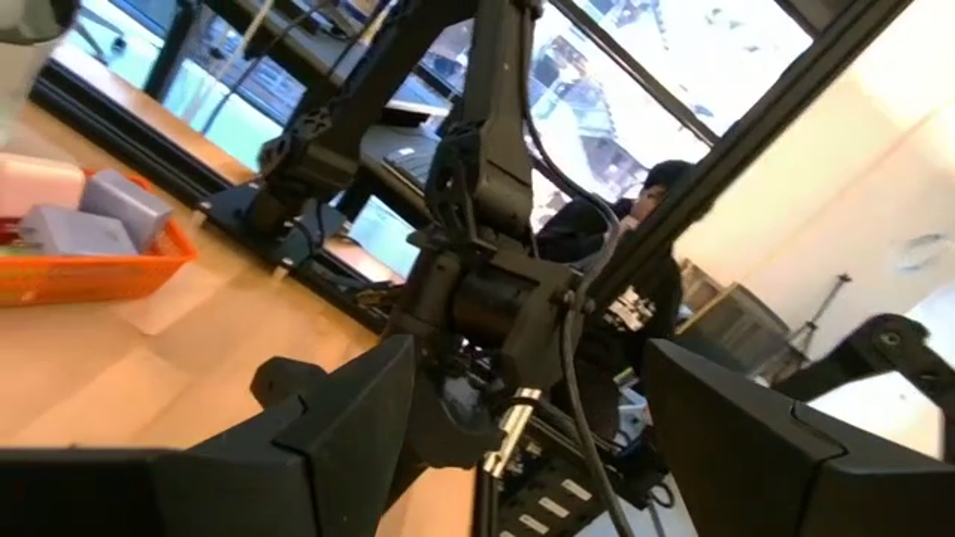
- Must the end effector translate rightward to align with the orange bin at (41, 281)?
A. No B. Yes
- A.
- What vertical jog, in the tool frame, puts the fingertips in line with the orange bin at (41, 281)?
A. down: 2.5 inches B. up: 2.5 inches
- A.
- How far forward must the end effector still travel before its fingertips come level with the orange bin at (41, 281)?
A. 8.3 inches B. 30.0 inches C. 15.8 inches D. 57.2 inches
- A.
